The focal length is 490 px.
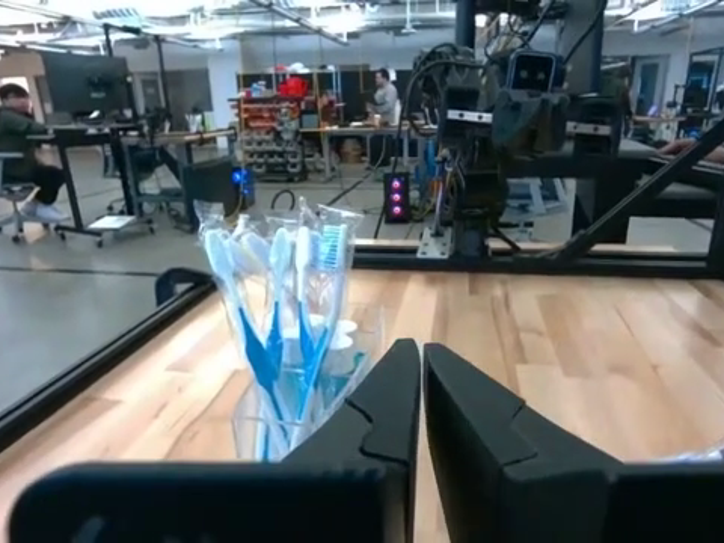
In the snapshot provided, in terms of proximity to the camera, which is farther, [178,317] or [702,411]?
[178,317]

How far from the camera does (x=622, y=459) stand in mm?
349

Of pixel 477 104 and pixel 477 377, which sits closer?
pixel 477 377

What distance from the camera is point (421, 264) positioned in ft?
2.45

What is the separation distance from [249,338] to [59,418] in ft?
0.76

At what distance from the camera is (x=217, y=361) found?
51.0 centimetres

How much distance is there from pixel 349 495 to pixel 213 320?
604mm

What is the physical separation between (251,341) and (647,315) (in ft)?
1.57

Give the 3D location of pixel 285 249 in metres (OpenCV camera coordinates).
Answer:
(-0.051, -0.015, 0.332)

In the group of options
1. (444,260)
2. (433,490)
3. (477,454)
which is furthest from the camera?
(444,260)

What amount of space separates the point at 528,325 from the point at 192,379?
369 millimetres

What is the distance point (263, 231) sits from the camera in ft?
1.18

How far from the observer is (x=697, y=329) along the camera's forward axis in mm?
528

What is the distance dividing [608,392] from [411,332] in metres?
0.21

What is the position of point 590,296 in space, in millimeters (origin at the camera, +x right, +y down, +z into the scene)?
(298, 32, 627)

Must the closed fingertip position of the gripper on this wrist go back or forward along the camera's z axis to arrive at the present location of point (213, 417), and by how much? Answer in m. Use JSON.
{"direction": "forward", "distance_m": 0.312}

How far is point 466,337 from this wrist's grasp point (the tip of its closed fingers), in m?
0.44

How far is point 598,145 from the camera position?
0.53 m

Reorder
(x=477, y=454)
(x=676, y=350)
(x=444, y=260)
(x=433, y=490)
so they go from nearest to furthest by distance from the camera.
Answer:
(x=477, y=454), (x=433, y=490), (x=676, y=350), (x=444, y=260)

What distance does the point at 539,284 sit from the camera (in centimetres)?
67.4

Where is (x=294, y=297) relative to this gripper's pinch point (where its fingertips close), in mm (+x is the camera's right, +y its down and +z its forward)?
(-58, -2, 223)

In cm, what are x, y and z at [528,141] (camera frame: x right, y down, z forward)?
(17.7, -13.9, 51.5)

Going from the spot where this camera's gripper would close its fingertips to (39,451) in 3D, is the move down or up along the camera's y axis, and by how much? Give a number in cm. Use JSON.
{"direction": "down", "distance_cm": 12.3}

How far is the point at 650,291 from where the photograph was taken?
636 mm

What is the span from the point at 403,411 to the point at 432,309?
0.55 m

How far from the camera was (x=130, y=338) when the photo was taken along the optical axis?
53.8 centimetres

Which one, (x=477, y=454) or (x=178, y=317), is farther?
(x=178, y=317)
